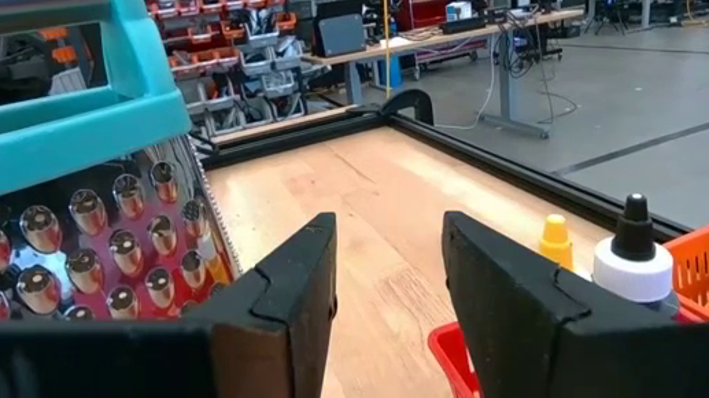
Question: How far does the TCP still need to travel forward to reach the level of the orange basket near (x=704, y=251)?
A. 12 centimeters B. 18 centimeters C. 27 centimeters
Answer: A

Question: Which side of the fingers is the orange basket near (x=704, y=251) on, and how far over?
A. 19 centimeters left B. 19 centimeters right
Answer: B

Question: Please find the distance between the yellow bottle near (x=557, y=239) and the gripper's fingertips.
A. 6 centimeters B. 9 centimeters
Answer: B

Question: Based on the hand-eye camera, up or down to aim at the orange basket near (x=704, y=251)?
A. down B. up
Answer: A

